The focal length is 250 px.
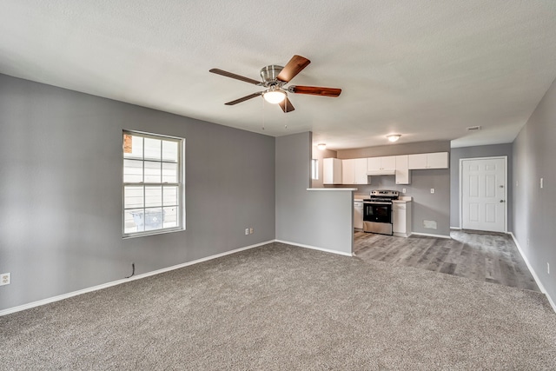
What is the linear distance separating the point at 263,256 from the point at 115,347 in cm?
273

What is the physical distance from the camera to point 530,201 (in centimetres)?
389

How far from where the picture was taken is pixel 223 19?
1.71 m

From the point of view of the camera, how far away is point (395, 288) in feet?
10.4

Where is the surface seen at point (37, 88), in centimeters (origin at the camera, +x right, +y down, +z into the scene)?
(-264, -107, 275)

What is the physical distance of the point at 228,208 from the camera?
4.73 meters

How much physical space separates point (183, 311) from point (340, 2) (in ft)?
9.78

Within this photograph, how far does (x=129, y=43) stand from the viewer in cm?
202

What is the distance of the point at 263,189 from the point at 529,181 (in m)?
4.56

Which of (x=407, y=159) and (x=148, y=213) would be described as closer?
(x=148, y=213)

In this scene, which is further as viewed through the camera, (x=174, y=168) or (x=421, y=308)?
(x=174, y=168)

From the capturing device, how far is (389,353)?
1947mm

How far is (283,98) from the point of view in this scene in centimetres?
241

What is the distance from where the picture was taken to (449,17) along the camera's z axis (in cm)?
167

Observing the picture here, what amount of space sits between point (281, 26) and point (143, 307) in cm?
299

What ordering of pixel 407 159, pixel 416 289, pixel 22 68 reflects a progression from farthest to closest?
1. pixel 407 159
2. pixel 416 289
3. pixel 22 68

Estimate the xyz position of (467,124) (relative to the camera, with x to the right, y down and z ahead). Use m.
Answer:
(3.42, -1.10, 4.51)

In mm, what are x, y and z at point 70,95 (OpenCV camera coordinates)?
(-2457, -1072, 2967)

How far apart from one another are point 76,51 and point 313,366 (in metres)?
3.17

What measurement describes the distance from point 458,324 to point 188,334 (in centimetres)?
246

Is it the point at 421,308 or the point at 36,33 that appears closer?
the point at 36,33

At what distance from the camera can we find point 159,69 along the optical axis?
8.03ft

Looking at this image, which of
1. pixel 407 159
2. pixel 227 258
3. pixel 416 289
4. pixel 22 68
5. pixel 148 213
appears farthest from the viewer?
pixel 407 159
